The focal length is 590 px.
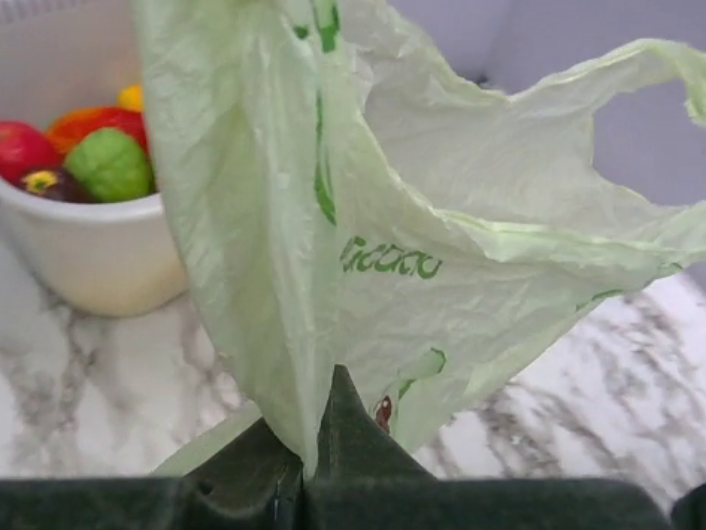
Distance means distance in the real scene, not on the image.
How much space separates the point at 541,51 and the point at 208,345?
602mm

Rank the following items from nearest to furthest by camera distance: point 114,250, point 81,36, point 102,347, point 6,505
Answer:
point 6,505 < point 114,250 < point 102,347 < point 81,36

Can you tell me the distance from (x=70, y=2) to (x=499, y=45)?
577mm

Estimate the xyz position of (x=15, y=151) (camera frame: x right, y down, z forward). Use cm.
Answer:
(-28.3, -9.5, 49.1)

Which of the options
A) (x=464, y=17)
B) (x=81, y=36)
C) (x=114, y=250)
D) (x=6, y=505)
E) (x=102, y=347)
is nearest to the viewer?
(x=6, y=505)

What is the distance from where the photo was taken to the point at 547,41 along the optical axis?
2.587ft

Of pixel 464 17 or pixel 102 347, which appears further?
pixel 464 17

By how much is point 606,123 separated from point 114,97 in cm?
57.4

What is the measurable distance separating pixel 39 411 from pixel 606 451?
451 millimetres

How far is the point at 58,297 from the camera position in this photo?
1.587 feet

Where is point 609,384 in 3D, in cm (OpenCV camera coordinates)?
(23.7, 11.0, 53.4)

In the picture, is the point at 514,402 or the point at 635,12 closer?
the point at 514,402

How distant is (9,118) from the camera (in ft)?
1.768

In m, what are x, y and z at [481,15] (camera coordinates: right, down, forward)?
(0.176, -0.341, 0.824)

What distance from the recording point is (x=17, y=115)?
54.6cm

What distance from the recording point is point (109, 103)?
0.618 meters

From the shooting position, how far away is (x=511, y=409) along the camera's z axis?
0.495m

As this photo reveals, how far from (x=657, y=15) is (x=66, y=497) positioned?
2.479 feet

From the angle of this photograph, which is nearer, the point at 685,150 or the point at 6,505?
the point at 6,505

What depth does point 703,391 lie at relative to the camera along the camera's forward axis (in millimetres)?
549

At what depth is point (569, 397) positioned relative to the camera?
20.28 inches

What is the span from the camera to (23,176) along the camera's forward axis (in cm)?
48.3

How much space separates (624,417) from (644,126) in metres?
0.356
